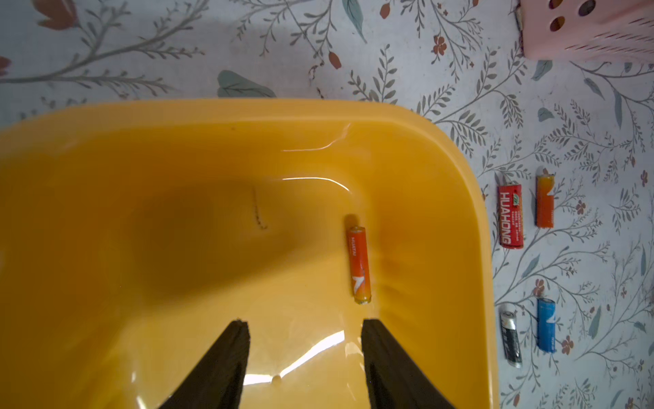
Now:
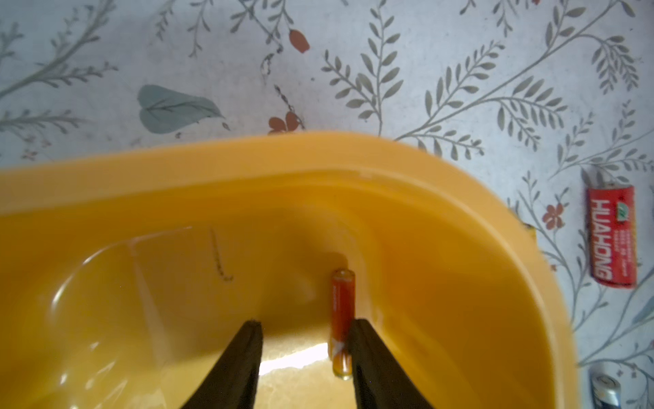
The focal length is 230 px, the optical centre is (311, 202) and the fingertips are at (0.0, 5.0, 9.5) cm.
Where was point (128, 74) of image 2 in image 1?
[212, 59]
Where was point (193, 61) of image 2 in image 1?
[262, 59]
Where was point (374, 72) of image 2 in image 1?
[380, 91]
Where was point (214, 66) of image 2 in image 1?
[276, 66]
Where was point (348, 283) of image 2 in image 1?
[360, 235]
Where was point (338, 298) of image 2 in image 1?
[355, 246]
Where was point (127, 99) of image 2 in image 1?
[210, 77]
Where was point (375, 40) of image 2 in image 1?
[382, 70]
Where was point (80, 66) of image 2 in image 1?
[174, 46]
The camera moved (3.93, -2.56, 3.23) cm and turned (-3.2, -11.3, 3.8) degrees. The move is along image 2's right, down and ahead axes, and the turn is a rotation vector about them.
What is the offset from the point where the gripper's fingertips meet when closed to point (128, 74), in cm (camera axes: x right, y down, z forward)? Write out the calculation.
In image 1: (212, 59)
Lens distortion: small
Corrected for the turn = (212, 59) rotated by (3.2, 11.3, -3.8) degrees = (251, 56)
Shift in x = 251 − 128 = 123 px
Pixels from centre = 251 − 311 = -60 px
Depth = (focal length × move right − pixels from centre × move ahead) / shift = (230 × 3.93 − (-60) × 3.23) / 123 = (903.9 − (-193.8)) / 123 = 1097.7 / 123 = 8.9 cm
Right of the camera ≈ -7.1 cm
Down from the camera ≈ -4.7 cm
Offset = (right, down, depth) − fingertips = (-7.1, -4.7, 8.9) − (0.0, 5.0, 9.5) = (-7.1, -9.7, -0.6) cm
Is that point where the fingertips would close? no
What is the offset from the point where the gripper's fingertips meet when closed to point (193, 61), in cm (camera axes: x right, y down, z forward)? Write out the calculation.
In image 1: (262, 59)
Lens distortion: small
Corrected for the turn = (262, 59) rotated by (3.2, 11.3, -3.8) degrees = (297, 47)
Shift in x = 297 − 193 = 104 px
Pixels from centre = 297 − 311 = -14 px
Depth = (focal length × move right − pixels from centre × move ahead) / shift = (230 × 3.93 − (-14) × 3.23) / 104 = (903.9 − (-45.22)) / 104 = 949.12 / 104 = 9.1 cm
Right of the camera ≈ -4.7 cm
Down from the camera ≈ -5.3 cm
Offset = (right, down, depth) − fingertips = (-4.7, -5.3, 9.1) − (0.0, 5.0, 9.5) = (-4.7, -10.3, -0.4) cm
Is that point where the fingertips would close? no
